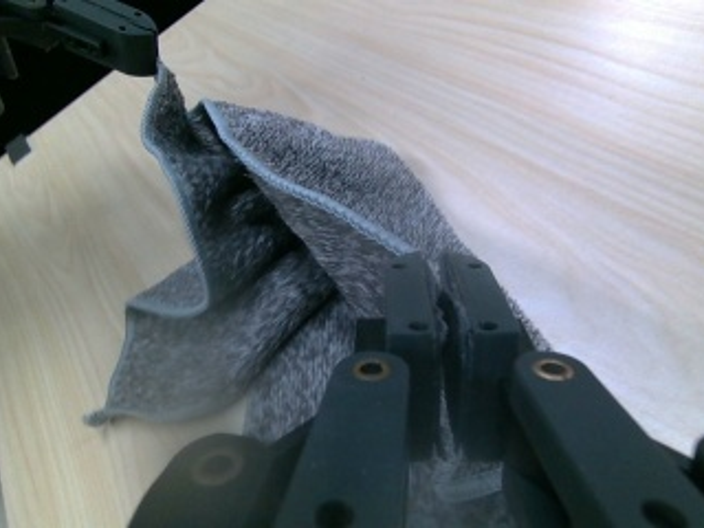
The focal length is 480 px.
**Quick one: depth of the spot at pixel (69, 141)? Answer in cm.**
about 45.1 centimeters

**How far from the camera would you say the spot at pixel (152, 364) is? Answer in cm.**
about 23.7 centimeters

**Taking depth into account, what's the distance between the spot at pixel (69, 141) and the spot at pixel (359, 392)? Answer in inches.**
about 18.9 inches

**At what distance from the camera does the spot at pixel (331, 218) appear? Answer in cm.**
about 17.5 centimeters

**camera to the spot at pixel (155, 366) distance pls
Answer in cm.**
about 23.7 centimeters

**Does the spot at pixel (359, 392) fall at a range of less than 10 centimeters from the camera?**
yes

